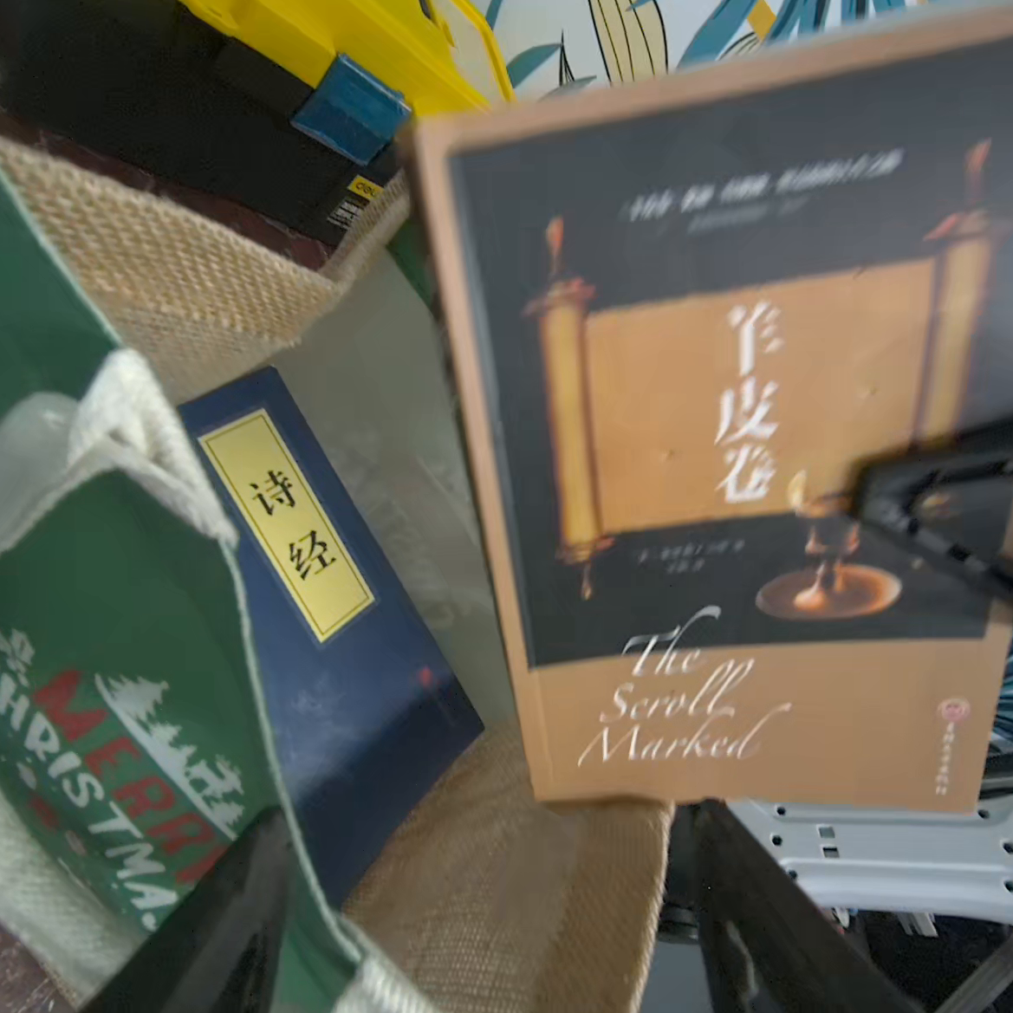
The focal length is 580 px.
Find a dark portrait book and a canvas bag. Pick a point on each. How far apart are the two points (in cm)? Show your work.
Dark portrait book: at (761, 261), depth ~ 13.5 cm
Canvas bag: at (206, 300), depth ~ 15.4 cm
Offset across the image ~ 13.8 cm
Depth offset = 15.4 - 13.5 = 1.9 cm
Distance = sqrt(offset across the image**2 + depth offset**2) = sqrt(13.8**2 + 1.9**2) = 13.9 cm
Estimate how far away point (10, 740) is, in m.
0.177
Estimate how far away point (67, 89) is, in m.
0.345
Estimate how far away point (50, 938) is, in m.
0.152
